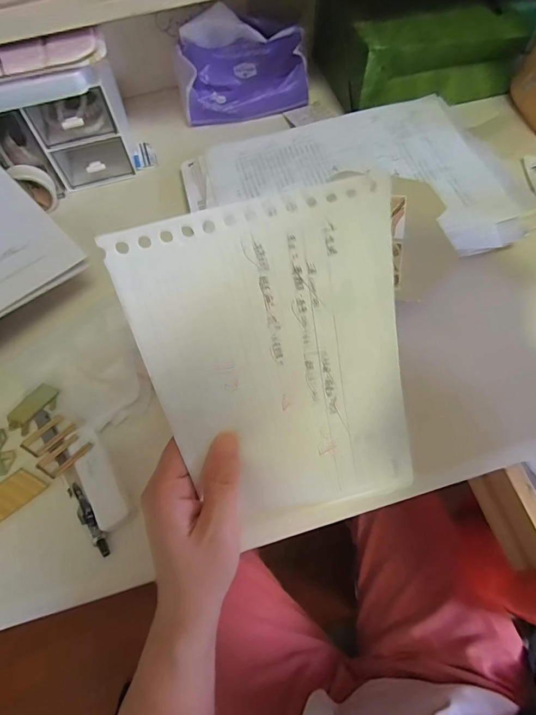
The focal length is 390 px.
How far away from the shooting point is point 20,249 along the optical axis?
0.302m

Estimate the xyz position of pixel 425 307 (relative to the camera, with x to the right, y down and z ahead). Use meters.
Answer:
(0.131, -0.042, 0.327)

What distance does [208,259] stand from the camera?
180mm

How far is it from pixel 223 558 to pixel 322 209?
194 mm

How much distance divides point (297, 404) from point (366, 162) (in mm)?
299

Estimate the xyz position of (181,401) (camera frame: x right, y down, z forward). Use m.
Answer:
(-0.047, 0.024, 0.212)

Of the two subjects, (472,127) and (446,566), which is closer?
(472,127)

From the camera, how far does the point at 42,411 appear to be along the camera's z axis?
312mm

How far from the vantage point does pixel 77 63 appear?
34.2cm

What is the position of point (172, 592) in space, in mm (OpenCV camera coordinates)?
(-53, 132, 219)

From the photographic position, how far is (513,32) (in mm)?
431

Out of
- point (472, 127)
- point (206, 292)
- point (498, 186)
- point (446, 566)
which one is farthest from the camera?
point (446, 566)

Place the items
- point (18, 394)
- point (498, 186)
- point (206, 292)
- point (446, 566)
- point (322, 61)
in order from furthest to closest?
point (322, 61) > point (446, 566) > point (498, 186) > point (18, 394) > point (206, 292)

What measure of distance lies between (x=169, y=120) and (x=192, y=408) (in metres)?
0.433

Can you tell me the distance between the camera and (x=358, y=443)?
237mm

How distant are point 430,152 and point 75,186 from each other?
38.7 cm

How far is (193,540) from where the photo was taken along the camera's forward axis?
213mm

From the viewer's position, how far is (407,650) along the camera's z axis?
1.464ft

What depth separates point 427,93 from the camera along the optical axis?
46.3cm

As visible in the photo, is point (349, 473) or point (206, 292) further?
point (349, 473)

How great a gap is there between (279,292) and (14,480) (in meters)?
0.251

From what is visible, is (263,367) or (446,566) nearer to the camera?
(263,367)

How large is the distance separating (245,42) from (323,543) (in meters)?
0.899
